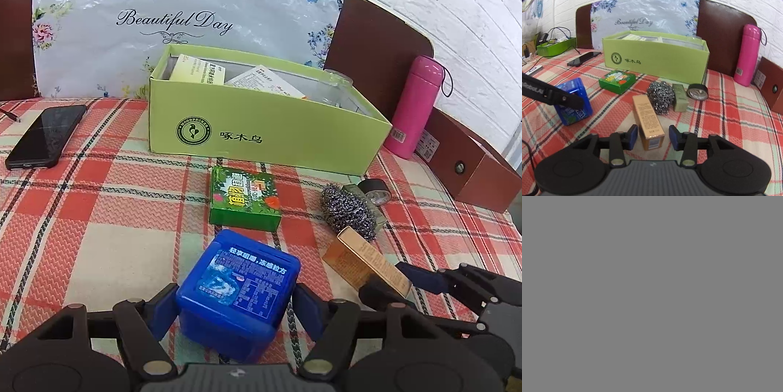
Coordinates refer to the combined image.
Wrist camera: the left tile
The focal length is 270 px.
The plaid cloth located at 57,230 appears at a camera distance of 8 in.
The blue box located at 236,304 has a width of 2 in.
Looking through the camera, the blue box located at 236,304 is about 5 in away.
